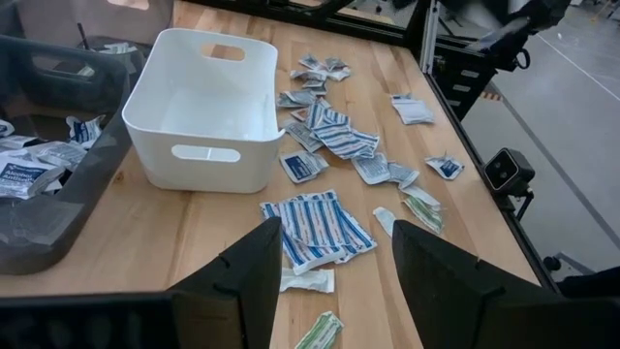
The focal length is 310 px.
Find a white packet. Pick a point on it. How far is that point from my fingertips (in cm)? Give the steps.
Where the fingertips would meet: at (341, 232), depth ≈ 11.0 cm
White packet: at (304, 164), depth ≈ 37.7 cm
Forward = object depth - fingertip depth = 37.7 - 11.0 = 26.7 cm
Right of the fingertips ≈ -2.0 cm
Down from the fingertips ≈ -3.4 cm
Distance = sqrt(forward^2 + right^2 + down^2) = sqrt(26.7^2 + (-2.0)^2 + (-3.4)^2) = 27.0 cm
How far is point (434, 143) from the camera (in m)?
0.474
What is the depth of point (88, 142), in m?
0.317
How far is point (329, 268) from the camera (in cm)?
29.3
